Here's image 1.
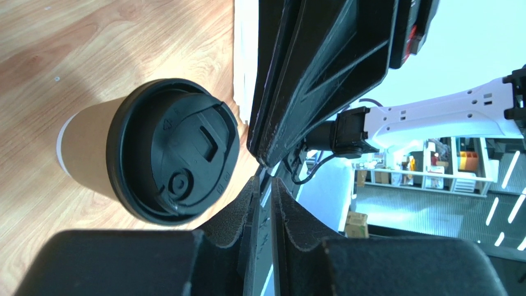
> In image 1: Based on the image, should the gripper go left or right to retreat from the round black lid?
Right
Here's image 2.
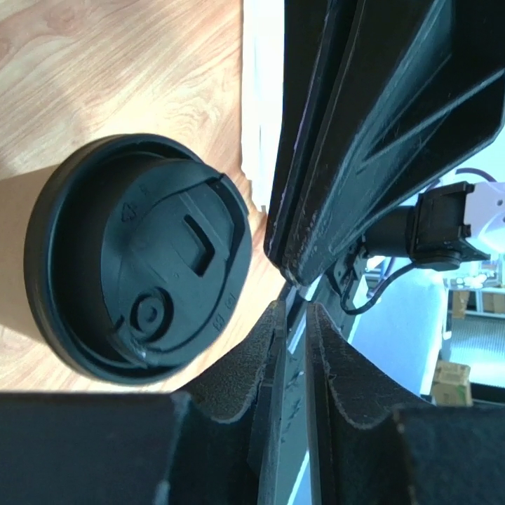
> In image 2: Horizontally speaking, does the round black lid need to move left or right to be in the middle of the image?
Right
